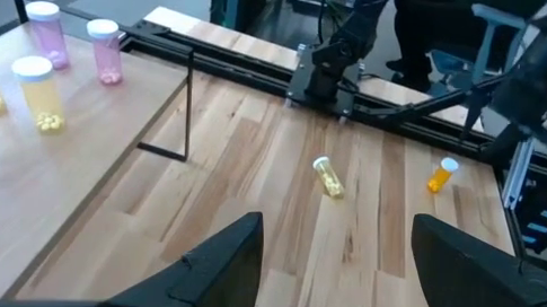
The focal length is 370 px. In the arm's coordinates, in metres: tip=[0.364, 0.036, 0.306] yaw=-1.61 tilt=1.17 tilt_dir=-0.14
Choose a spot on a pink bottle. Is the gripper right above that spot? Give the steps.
Pink bottle: at (42, 11)
Spot straight below the gripper: below the picture
Error right in the picture ~ -0.247 m
Error up in the picture ~ 0.281 m
Picture right, in the arm's axes = (cos(yaw), sin(yaw)) = (cos(-1.61), sin(-1.61)) = (-0.039, -0.999)
Picture up, in the arm's axes = (-sin(yaw), cos(yaw)) = (0.999, -0.039)
Move = error right * picture right + error up * picture up = -0.247 * (-0.039, -0.999) + 0.281 * (0.999, -0.039) = (0.290, 0.236) m
Goal = tip + move = (0.364, 0.036) + (0.290, 0.236) = (0.654, 0.272) m
Distance to move = sqrt(0.290**2 + 0.236**2) = 0.374 m
Lined up (within 0.02 m)? 0.374 >= 0.02, so no
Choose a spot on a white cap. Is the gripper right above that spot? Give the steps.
White cap: at (32, 68)
Spot straight below the gripper: below the picture
Error right in the picture ~ -0.212 m
Error up in the picture ~ 0.194 m
Picture right, in the arm's axes = (cos(yaw), sin(yaw)) = (cos(-1.61), sin(-1.61)) = (-0.039, -0.999)
Picture up, in the arm's axes = (-sin(yaw), cos(yaw)) = (0.999, -0.039)
Move = error right * picture right + error up * picture up = -0.212 * (-0.039, -0.999) + 0.194 * (0.999, -0.039) = (0.202, 0.204) m
Goal = tip + move = (0.364, 0.036) + (0.202, 0.204) = (0.566, 0.240) m
Distance to move = sqrt(0.202**2 + 0.204**2) = 0.287 m
Lined up (within 0.02 m)? 0.287 >= 0.02, so no
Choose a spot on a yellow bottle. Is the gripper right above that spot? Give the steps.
Yellow bottle: at (329, 180)
Spot straight below the gripper: below the picture
Error right in the picture ~ 0.089 m
Error up in the picture ~ 0.324 m
Picture right, in the arm's axes = (cos(yaw), sin(yaw)) = (cos(-1.61), sin(-1.61)) = (-0.039, -0.999)
Picture up, in the arm's axes = (-sin(yaw), cos(yaw)) = (0.999, -0.039)
Move = error right * picture right + error up * picture up = 0.089 * (-0.039, -0.999) + 0.324 * (0.999, -0.039) = (0.320, -0.102) m
Goal = tip + move = (0.364, 0.036) + (0.320, -0.102) = (0.684, -0.066) m
Distance to move = sqrt(0.320**2 + (-0.102)**2) = 0.336 m
Lined up (within 0.02 m)? 0.336 >= 0.02, so no
